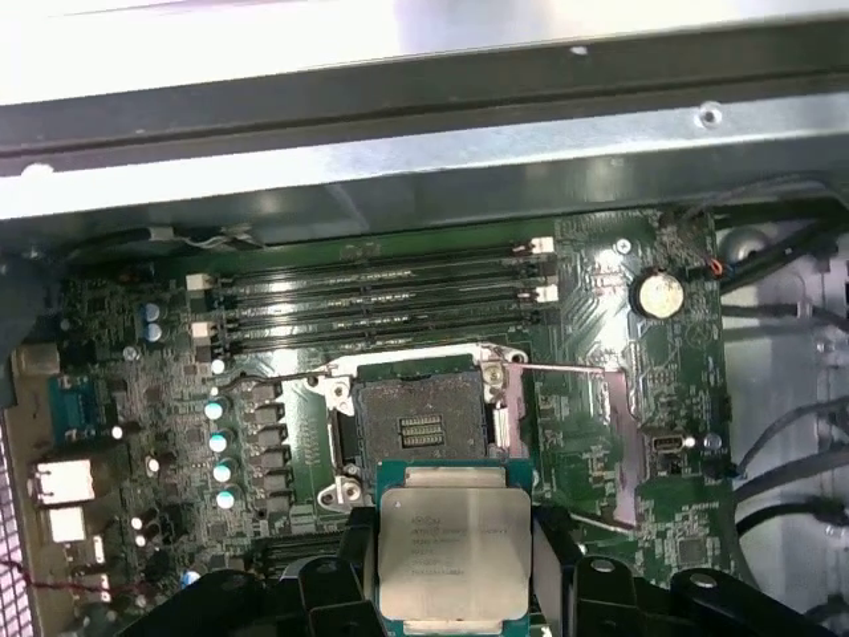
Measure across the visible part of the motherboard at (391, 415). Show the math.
True size ≈ 30.7 cm
Edge pixels: (54, 441), (725, 390)
Size in the image = √((725 - 54)² + (441 - 390)²) = 673 px
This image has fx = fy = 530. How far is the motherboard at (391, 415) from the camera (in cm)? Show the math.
Distance = focal length × true size / size in the image = 530 × 30.7 / 673 = 24.2 cm
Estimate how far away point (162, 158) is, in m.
0.089
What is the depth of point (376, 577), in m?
0.147
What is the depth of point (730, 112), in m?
0.090
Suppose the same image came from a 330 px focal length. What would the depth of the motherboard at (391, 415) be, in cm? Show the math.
Distance = focal length × true size / size in the image = 330 × 30.7 / 673 = 15.1 cm
